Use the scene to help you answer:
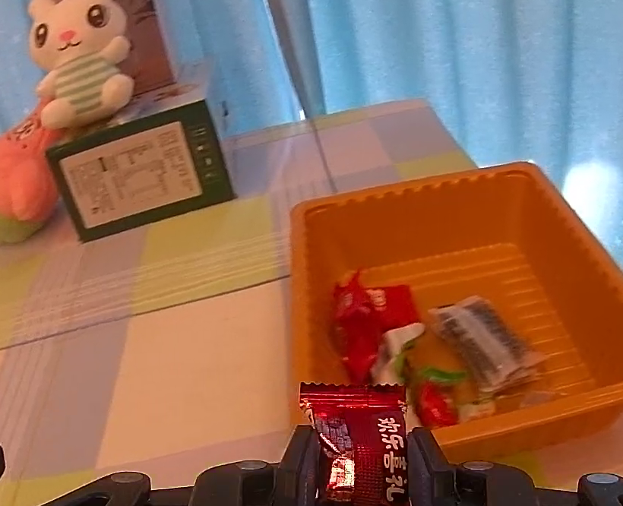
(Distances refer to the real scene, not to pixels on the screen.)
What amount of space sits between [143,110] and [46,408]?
1.158 feet

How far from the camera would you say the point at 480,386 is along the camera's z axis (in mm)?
346

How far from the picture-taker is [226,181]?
25.82 inches

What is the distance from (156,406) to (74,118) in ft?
1.23

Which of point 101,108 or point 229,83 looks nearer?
point 101,108

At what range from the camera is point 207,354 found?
0.45 m

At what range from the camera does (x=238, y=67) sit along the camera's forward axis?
0.84m

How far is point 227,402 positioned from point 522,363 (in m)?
0.21

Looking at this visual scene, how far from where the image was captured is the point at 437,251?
1.601 feet

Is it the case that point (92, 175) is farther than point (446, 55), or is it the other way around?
point (446, 55)

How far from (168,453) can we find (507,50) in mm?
743

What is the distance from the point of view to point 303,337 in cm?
34.3

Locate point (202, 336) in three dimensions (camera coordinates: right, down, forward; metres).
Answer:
(-0.092, 0.069, 0.470)

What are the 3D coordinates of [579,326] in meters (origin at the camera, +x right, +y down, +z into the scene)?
(0.185, 0.048, 0.362)

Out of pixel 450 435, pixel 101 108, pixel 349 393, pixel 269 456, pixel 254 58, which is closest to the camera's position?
pixel 349 393

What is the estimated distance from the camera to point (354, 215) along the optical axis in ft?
1.58

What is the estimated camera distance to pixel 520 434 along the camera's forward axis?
0.28 metres

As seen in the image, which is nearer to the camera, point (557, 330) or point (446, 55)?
point (557, 330)

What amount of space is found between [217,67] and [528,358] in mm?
644

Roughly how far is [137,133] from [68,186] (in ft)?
0.35

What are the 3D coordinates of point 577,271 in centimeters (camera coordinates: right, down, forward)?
(18.5, 1.1, 36.8)

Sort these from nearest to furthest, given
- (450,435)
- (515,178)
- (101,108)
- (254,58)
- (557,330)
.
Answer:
(450,435) → (557,330) → (515,178) → (101,108) → (254,58)

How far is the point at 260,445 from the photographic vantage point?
36.2 centimetres
